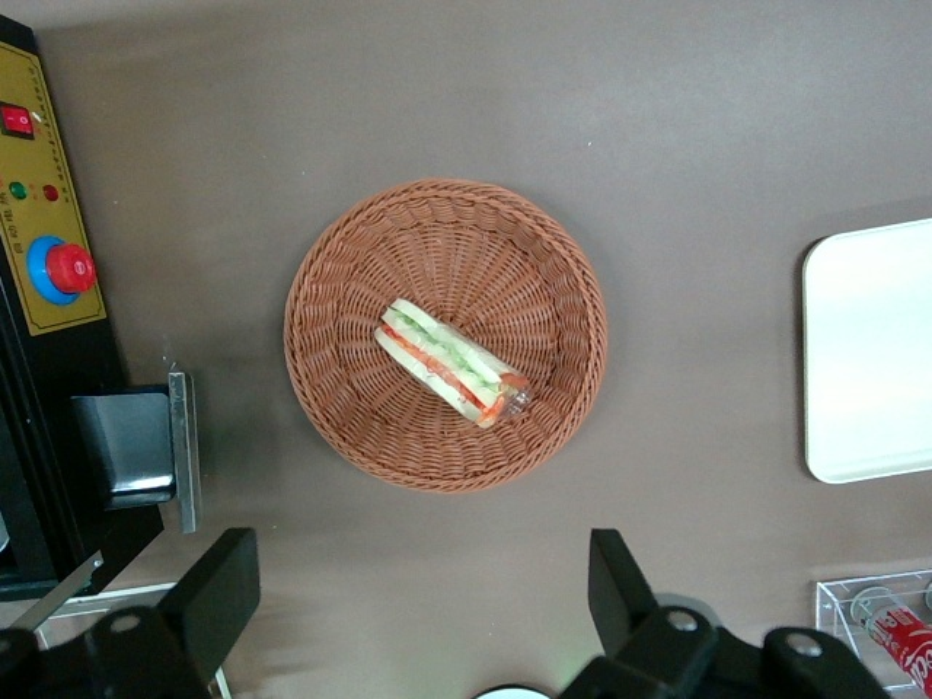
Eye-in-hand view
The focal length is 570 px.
Q: Would a sleeve tailored to the basket @ <348, 246> be too loose on the sandwich?
A: yes
Q: Should a claim that the sandwich takes up more space than the basket @ <348, 246> be corrected?
A: yes
